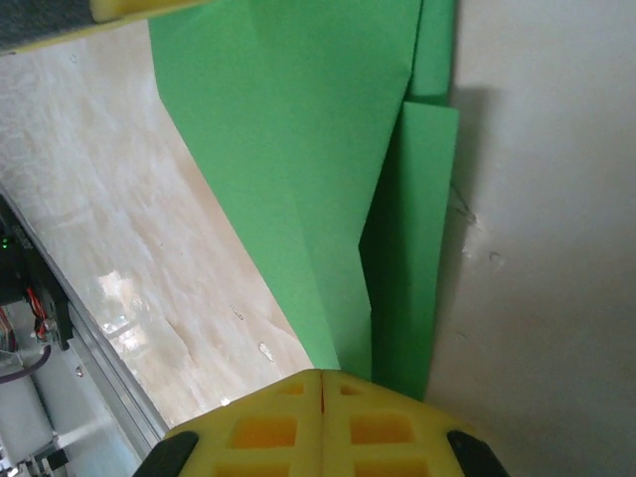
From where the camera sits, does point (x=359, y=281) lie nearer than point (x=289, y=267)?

yes

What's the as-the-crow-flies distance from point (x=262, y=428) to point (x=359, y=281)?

around 33 millimetres

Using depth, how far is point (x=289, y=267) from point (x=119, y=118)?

around 105 millimetres

